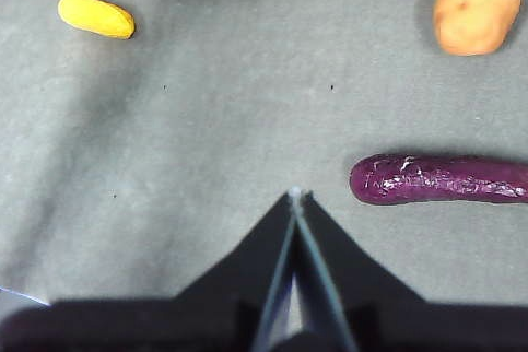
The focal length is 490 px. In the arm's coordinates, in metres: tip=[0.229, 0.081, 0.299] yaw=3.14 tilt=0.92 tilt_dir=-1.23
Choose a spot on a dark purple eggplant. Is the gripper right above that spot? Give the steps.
Dark purple eggplant: at (385, 178)
Spot straight below the gripper: (454, 310)
Error right in the image ≈ -0.034 m
Error up in the image ≈ 0.093 m
Image right, in the arm's axes = (cos(yaw), sin(yaw)) = (cos(3.14), sin(3.14)) = (-1.000, 0.002)
Image up, in the arm's axes = (-sin(yaw), cos(yaw)) = (-0.002, -1.000)
Move = error right × image right + error up × image up = -0.034 × (-1.000, 0.002) + 0.093 × (-0.002, -1.000) = (0.034, -0.093) m
Goal = tip + move = (0.229, 0.081) + (0.034, -0.093) = (0.263, -0.012) m
Distance to move = √(0.034² + (-0.093)²) = 0.099 m
Lined up (within 0.02 m)? 0.099 ≥ 0.02, so no
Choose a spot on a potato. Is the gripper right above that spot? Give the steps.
Potato: at (478, 3)
Spot straight below the gripper: (454, 310)
Error right in the image ≈ 0.058 m
Error up in the image ≈ 0.219 m
Image right, in the arm's axes = (cos(yaw), sin(yaw)) = (cos(3.14), sin(3.14)) = (-1.000, 0.002)
Image up, in the arm's axes = (-sin(yaw), cos(yaw)) = (-0.002, -1.000)
Move = error right × image right + error up × image up = 0.058 × (-1.000, 0.002) + 0.219 × (-0.002, -1.000) = (-0.058, -0.219) m
Goal = tip + move = (0.229, 0.081) + (-0.058, -0.219) = (0.171, -0.138) m
Distance to move = √((-0.058)² + (-0.219)²) = 0.227 m
Lined up (within 0.02 m)? 0.227 ≥ 0.02, so no
